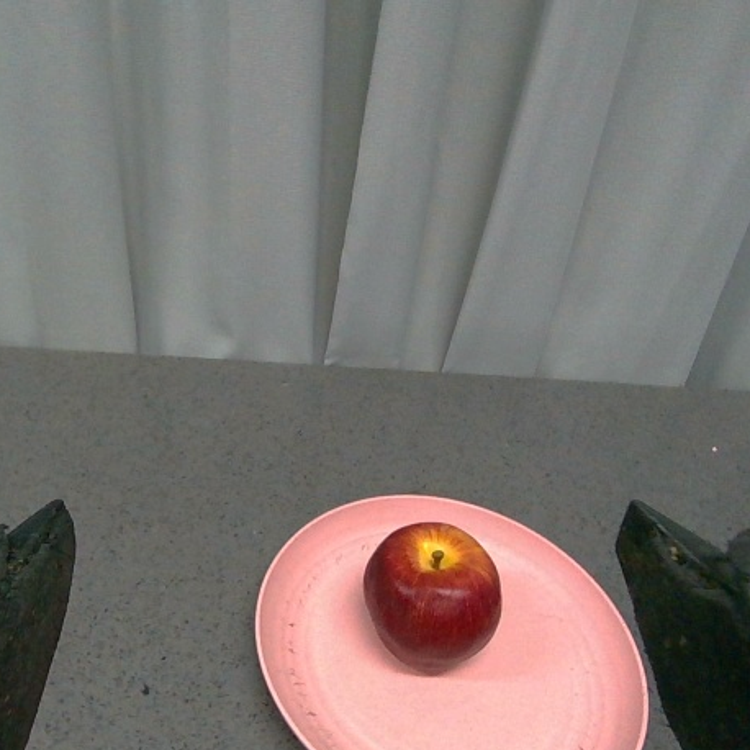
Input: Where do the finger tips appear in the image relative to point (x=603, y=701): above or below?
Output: Above.
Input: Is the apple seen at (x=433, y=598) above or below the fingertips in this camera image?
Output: Below.
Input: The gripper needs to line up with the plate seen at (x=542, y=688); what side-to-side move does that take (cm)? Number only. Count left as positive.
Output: -14.5
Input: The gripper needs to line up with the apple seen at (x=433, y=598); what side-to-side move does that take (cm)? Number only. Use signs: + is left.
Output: -7.3
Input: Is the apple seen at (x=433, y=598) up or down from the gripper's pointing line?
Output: down
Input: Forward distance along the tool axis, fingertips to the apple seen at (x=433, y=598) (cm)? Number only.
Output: 17.3
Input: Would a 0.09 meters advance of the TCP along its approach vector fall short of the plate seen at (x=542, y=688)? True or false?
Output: True.
